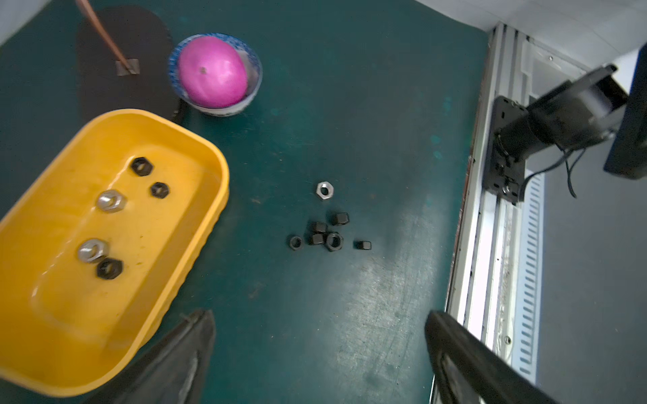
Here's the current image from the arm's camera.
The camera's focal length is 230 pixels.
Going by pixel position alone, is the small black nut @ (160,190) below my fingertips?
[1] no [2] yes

1

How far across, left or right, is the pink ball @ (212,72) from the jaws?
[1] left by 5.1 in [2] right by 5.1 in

1

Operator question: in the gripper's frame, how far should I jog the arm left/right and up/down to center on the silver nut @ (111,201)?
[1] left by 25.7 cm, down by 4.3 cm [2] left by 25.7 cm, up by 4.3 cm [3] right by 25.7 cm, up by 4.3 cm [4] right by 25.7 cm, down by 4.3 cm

1

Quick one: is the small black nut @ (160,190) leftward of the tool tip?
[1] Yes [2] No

1

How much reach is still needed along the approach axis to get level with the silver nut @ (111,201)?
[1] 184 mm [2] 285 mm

1

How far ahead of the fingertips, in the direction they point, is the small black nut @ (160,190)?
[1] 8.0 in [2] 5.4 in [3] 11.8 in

1

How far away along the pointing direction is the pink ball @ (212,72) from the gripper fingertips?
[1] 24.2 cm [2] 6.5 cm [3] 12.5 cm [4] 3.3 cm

1

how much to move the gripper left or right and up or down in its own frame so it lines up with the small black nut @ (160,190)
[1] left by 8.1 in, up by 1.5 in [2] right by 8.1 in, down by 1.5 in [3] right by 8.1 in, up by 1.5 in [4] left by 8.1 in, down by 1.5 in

4

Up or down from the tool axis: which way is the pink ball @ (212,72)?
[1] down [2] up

2

